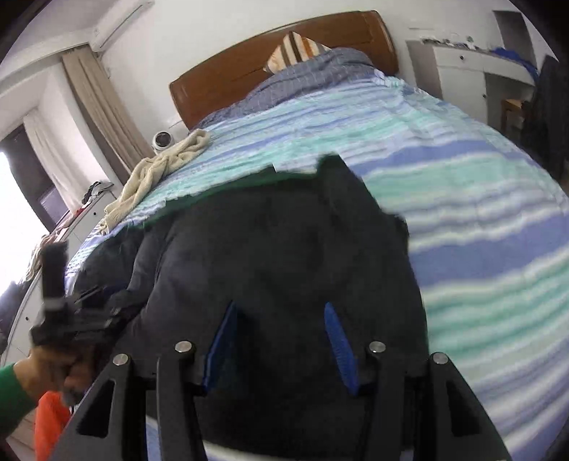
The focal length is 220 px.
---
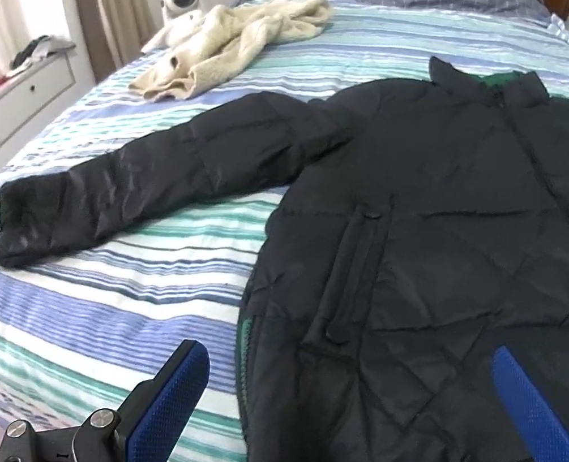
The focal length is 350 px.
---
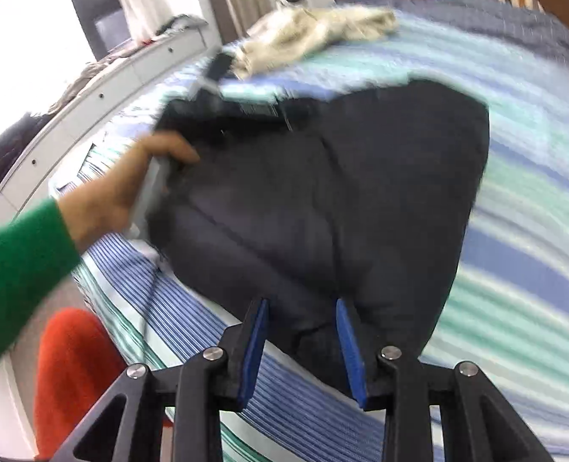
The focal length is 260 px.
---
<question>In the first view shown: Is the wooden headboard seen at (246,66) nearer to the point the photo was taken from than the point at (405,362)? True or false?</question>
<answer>false</answer>
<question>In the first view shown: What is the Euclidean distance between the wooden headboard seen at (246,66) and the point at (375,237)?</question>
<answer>163.0 cm</answer>
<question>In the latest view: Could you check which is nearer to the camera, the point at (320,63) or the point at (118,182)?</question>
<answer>the point at (118,182)</answer>
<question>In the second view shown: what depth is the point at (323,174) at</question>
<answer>31.5 cm</answer>
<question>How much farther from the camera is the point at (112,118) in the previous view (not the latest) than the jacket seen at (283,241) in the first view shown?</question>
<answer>37.3 cm</answer>
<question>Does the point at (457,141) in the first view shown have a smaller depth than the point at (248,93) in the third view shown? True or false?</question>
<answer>true</answer>
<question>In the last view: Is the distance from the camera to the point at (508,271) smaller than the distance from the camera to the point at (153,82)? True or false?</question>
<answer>true</answer>
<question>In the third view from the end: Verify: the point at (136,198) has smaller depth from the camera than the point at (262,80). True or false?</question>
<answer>true</answer>
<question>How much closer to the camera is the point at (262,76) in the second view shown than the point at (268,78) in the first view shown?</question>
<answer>69.6 cm</answer>
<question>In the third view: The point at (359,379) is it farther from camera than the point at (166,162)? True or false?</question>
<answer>false</answer>
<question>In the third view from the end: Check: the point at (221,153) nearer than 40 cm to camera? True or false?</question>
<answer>false</answer>
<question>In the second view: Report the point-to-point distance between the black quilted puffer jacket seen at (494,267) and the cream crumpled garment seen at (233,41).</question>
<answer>69.5 cm</answer>
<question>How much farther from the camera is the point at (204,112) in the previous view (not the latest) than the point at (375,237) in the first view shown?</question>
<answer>25.9 cm</answer>
